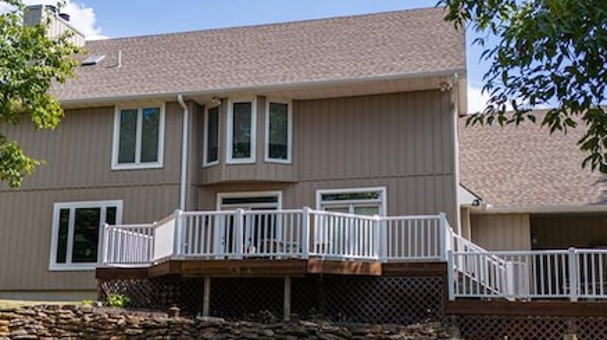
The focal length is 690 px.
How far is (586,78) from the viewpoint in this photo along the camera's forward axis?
5.81 meters

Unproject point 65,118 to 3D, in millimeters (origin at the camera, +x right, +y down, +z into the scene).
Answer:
(-5398, -1163, 15767)

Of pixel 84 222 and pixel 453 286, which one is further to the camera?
pixel 84 222

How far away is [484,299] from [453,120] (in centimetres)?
423

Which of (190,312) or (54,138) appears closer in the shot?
(190,312)

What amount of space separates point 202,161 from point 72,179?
2.96m

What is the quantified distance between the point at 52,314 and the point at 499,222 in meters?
9.58

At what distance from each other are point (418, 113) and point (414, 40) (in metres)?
1.99

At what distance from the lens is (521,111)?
21.8 feet

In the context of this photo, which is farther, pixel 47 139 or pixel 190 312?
pixel 47 139

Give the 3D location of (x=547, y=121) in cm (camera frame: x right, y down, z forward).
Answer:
(228, -45, 642)

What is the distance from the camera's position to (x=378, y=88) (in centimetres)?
1417

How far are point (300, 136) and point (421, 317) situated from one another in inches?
197

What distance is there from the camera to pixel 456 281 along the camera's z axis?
11.1m

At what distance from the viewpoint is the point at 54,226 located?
49.5ft

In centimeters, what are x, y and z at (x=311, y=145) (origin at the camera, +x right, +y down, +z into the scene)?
(18, -52, 1453)

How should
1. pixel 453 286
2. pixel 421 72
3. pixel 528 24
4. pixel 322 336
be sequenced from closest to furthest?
pixel 528 24
pixel 322 336
pixel 453 286
pixel 421 72

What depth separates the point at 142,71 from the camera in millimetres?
16314

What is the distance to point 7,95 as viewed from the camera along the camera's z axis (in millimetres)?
9383

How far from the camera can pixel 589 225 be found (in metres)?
15.9

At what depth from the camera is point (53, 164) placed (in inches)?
612

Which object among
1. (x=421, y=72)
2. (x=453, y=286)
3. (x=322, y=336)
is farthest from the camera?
(x=421, y=72)

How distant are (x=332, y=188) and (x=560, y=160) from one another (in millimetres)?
5958
